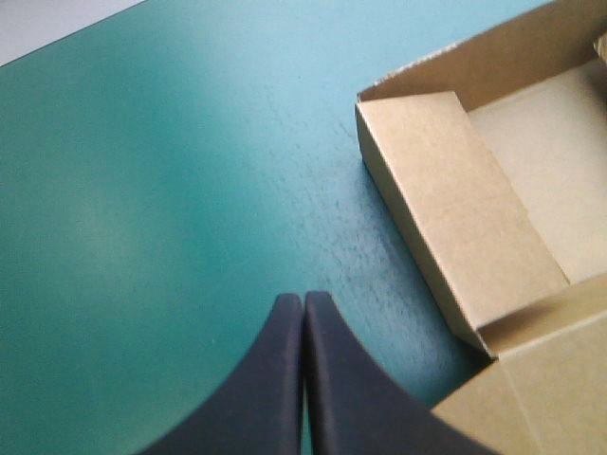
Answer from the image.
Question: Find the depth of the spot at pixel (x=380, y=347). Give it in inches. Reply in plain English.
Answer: The range from the camera to the spot at pixel (x=380, y=347) is 15.3 inches.

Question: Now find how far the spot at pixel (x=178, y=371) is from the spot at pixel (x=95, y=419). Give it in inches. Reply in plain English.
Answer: Going straight from the spot at pixel (x=95, y=419) to the spot at pixel (x=178, y=371) covers 3.2 inches.

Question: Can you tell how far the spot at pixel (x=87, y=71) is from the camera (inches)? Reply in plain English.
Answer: From where the picture was taken, the spot at pixel (x=87, y=71) is about 20.2 inches away.

